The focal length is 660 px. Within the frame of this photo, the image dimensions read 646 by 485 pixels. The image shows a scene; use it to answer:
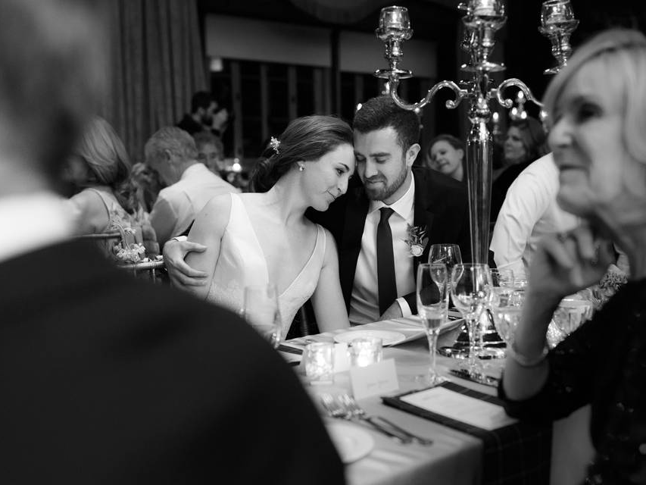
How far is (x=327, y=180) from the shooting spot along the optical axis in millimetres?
2588

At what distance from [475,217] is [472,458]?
0.95 metres

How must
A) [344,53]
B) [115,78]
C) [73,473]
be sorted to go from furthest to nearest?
[344,53]
[115,78]
[73,473]

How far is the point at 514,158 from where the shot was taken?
5006 millimetres

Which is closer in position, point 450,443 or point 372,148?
point 450,443

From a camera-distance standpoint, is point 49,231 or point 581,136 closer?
point 49,231

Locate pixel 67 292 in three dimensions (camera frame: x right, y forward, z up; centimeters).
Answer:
(-18, 46, -3)

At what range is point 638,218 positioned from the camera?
1.00 metres

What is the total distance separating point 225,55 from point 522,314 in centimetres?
711

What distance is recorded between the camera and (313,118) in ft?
8.70

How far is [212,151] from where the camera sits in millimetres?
5527

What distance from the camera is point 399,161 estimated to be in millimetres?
2787

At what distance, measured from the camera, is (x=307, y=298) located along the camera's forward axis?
2698 millimetres

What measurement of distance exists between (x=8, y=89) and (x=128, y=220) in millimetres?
3292

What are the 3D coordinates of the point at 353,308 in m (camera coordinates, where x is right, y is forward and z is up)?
(0.13, 2.93, -0.29)

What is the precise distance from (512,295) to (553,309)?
24.5 inches

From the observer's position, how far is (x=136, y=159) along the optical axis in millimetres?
7111

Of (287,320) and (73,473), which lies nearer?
(73,473)

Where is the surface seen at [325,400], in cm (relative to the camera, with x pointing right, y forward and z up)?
(0, 137, -33)

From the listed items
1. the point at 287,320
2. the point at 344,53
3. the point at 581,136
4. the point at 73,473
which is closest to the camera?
the point at 73,473

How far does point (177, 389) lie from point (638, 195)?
31.6 inches

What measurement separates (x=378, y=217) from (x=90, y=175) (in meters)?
1.71

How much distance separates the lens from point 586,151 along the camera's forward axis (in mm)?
1020
